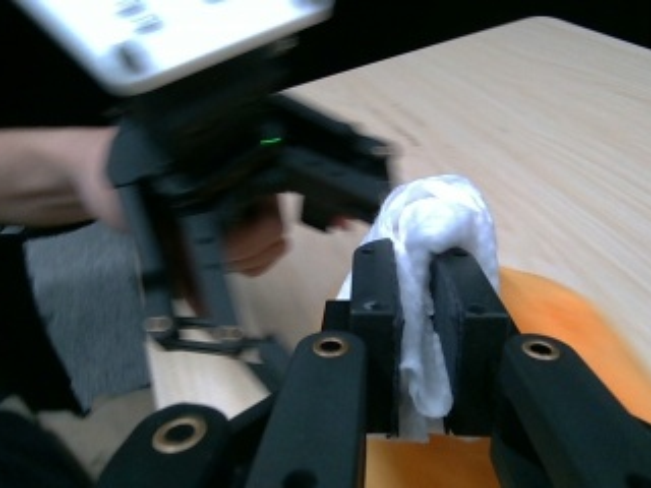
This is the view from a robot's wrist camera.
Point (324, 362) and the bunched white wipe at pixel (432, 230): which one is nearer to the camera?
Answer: point (324, 362)
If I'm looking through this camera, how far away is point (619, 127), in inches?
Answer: approx. 15.0 in
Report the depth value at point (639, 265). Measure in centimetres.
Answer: approx. 26.9 cm
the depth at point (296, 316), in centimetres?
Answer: approx. 28.6 cm
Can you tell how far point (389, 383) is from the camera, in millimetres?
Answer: approx. 75 mm
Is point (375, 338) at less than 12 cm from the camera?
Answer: yes
